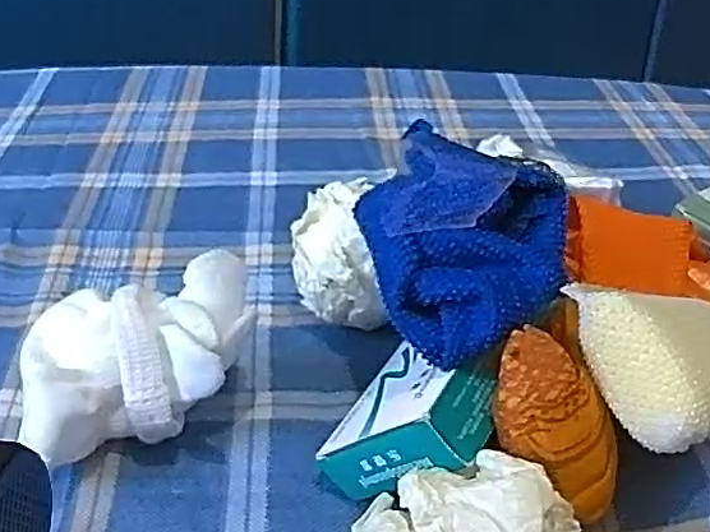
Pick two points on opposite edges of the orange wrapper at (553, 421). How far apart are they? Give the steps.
True size: about 3.1 cm
Edges: (496, 442), (606, 403)
Size in pixels = sqrt((606 - 496)^2 + (442 - 403)^2) = 117 px
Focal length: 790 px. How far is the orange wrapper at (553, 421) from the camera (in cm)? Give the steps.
Depth = focal length * true size / size in pixels = 790 * 3.1 / 117 = 20.9 cm
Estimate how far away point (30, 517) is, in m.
0.096
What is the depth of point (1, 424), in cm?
23.4
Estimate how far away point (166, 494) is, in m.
0.220
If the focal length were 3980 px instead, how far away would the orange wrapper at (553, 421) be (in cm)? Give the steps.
Depth = focal length * true size / size in pixels = 3980 * 3.1 / 117 = 105.5 cm
